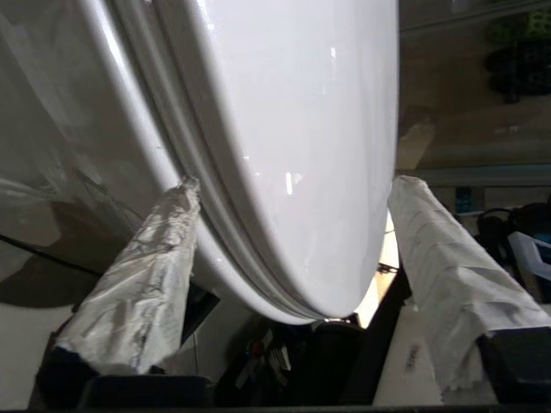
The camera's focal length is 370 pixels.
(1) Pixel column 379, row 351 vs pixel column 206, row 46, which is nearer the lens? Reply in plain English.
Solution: Pretty sure it's pixel column 206, row 46.
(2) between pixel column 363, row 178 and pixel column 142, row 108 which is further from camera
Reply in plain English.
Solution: I'd go with pixel column 363, row 178.
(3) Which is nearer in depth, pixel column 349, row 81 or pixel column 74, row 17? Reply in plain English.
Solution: Pixel column 74, row 17 is nearer.
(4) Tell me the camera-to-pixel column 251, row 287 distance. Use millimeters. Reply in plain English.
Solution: Somewhere near 236 millimetres.
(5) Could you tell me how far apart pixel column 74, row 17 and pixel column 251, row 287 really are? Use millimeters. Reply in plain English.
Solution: approx 169 millimetres
